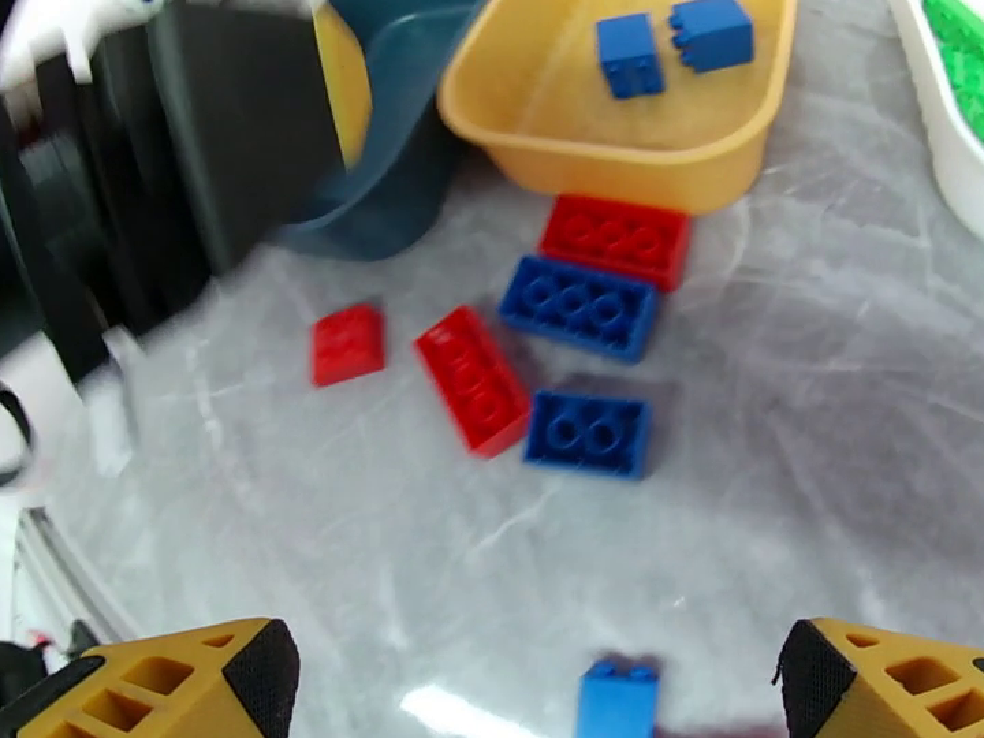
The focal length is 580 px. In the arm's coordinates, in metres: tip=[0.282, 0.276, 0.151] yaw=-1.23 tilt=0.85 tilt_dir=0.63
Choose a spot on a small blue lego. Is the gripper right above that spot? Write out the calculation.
Small blue lego: at (615, 709)
Going straight down, the gripper lands at: (654, 599)
Error right in the picture ≈ -0.014 m
Error up in the picture ≈ -0.046 m
Picture right, in the arm's axes = (cos(yaw), sin(yaw)) = (cos(-1.23), sin(-1.23)) = (0.334, -0.942)
Picture up, in the arm's axes = (-sin(yaw), cos(yaw)) = (0.942, 0.334)
Move = error right × picture right + error up × picture up = -0.014 × (0.334, -0.942) + (-0.046) × (0.942, 0.334) = (-0.048, -0.002) m
New position = tip + move = (0.282, 0.276) + (-0.048, -0.002) = (0.234, 0.274) m
Length of the move = √((-0.048)² + (-0.002)²) = 0.048 m
Lined up (within 0.02 m)? 0.048 ≥ 0.02, so no
